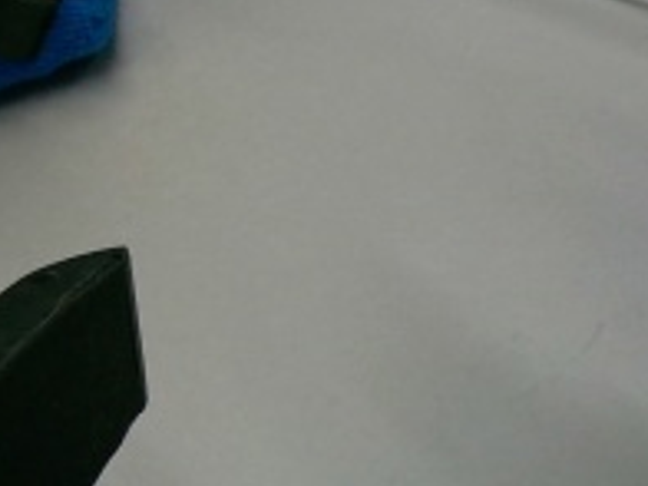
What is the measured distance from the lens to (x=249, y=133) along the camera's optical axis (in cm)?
21.4

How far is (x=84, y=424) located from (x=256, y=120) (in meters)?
0.146

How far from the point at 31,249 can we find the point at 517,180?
0.134 meters

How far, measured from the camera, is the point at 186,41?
25.3 centimetres

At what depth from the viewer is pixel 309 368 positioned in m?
0.161

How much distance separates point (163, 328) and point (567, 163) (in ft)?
0.349

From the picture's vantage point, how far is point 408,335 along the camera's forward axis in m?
0.158

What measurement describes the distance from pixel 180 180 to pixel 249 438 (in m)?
0.085

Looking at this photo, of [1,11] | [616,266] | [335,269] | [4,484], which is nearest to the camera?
[4,484]

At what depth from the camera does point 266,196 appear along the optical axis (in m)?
0.197

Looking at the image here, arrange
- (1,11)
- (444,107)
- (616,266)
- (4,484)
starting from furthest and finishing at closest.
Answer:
1. (1,11)
2. (444,107)
3. (616,266)
4. (4,484)

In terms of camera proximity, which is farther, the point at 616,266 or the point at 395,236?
the point at 395,236

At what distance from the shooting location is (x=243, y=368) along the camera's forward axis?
16.6cm

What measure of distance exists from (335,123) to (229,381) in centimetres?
8.1

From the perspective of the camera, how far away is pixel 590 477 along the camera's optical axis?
0.128 meters

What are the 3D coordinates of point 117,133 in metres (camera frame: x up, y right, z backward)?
(0.034, -0.063, -0.232)

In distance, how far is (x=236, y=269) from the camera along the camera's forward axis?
0.604 feet

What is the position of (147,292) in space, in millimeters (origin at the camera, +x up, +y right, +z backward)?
(-12, -44, -189)

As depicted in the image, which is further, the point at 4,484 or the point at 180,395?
the point at 180,395

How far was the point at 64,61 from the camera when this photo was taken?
247 millimetres

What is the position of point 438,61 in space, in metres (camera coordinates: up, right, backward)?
(0.054, 0.034, -0.210)

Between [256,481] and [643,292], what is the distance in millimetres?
89
